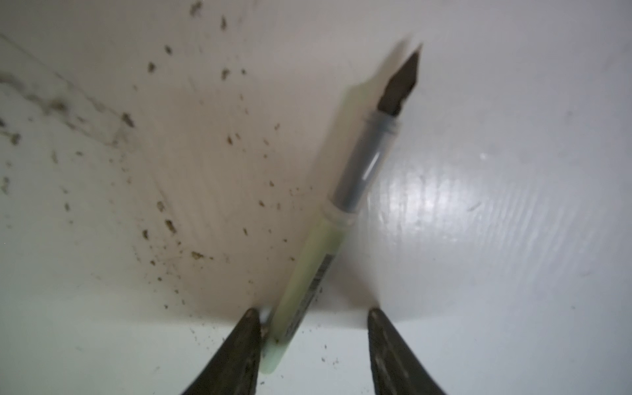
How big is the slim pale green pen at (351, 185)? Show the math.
True size: about 13.0 cm
Edges: (261, 371), (420, 45)
Size in pixels = sqrt((420 - 261)^2 + (371 - 45)^2) = 363 px
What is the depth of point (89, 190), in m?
0.071
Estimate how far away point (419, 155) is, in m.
0.064
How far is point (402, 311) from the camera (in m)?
0.092
